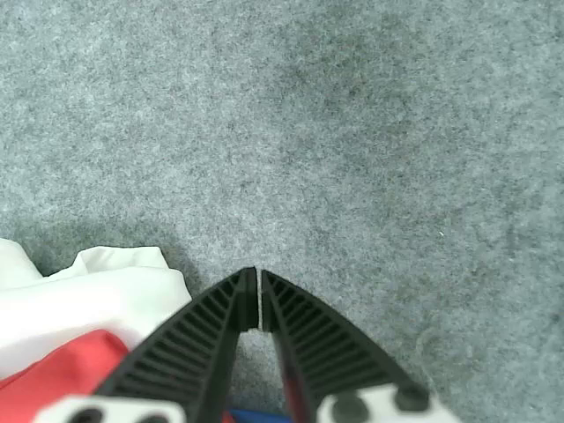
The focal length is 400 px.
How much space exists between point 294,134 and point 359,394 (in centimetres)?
17.2

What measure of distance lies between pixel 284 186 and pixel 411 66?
9.7 centimetres

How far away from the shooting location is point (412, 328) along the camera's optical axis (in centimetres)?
23.3

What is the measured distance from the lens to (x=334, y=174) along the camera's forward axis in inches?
8.99

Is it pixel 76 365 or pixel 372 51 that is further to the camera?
pixel 372 51

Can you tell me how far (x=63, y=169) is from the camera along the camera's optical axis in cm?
23.8

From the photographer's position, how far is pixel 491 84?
21.8 cm

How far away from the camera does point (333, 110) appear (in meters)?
0.23

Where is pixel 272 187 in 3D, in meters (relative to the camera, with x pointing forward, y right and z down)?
(0.231, -0.004, -0.014)

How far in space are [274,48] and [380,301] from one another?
0.16 m

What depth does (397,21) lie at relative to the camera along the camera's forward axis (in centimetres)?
21.8

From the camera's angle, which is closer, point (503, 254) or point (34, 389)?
point (34, 389)

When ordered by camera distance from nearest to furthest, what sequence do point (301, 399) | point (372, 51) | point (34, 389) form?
point (301, 399), point (34, 389), point (372, 51)

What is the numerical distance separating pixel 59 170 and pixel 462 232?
0.24 m

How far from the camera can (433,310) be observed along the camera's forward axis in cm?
23.1

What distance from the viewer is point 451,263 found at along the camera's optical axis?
0.749 ft

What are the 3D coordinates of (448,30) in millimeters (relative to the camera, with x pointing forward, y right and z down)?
(217, 92, -99)

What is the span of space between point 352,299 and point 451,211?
7.6 centimetres

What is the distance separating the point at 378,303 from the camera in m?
0.23

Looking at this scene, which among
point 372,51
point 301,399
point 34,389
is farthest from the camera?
point 372,51

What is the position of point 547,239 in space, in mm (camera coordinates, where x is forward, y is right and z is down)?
(223, 150, 15)

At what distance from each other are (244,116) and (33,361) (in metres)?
0.16

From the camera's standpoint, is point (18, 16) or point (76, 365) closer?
point (76, 365)
